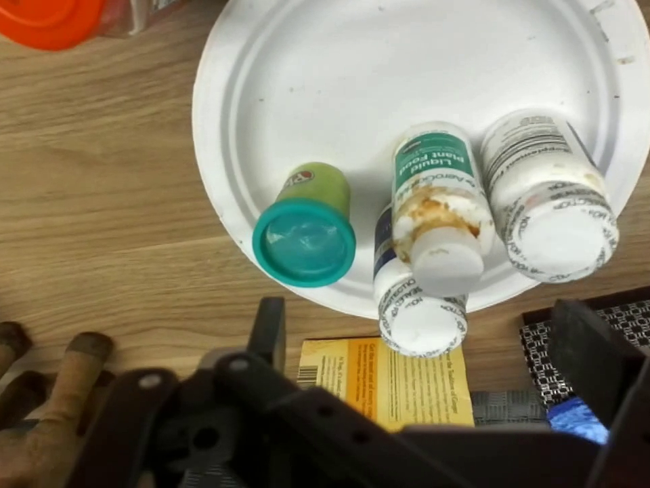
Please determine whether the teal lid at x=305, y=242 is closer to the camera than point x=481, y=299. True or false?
true
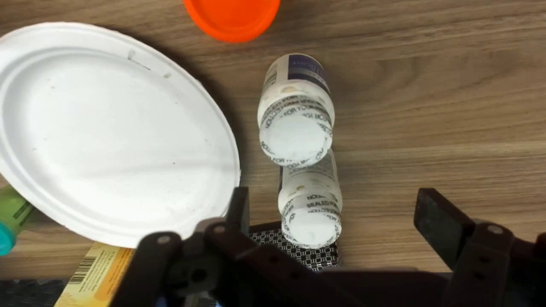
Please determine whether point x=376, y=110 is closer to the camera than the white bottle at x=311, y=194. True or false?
false
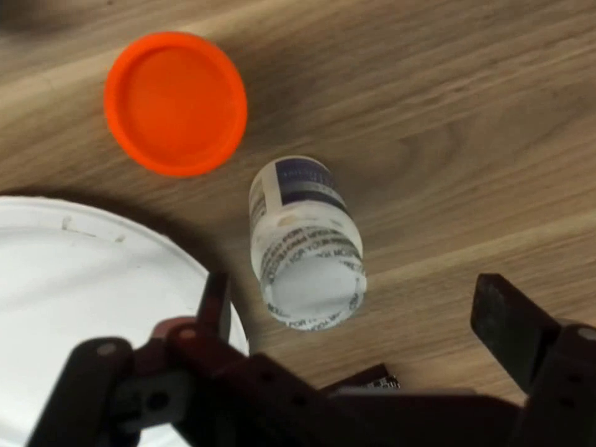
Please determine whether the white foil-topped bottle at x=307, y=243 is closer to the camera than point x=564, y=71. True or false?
true
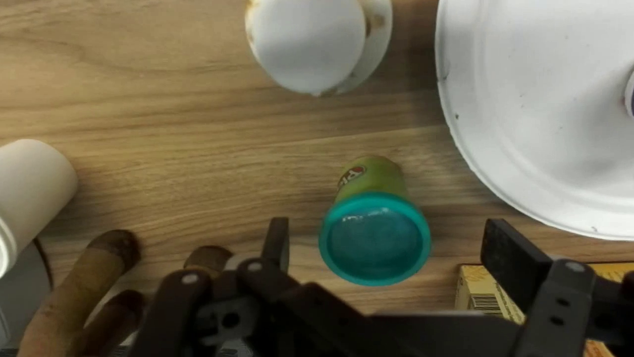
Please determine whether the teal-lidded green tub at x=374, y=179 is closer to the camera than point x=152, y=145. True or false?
true
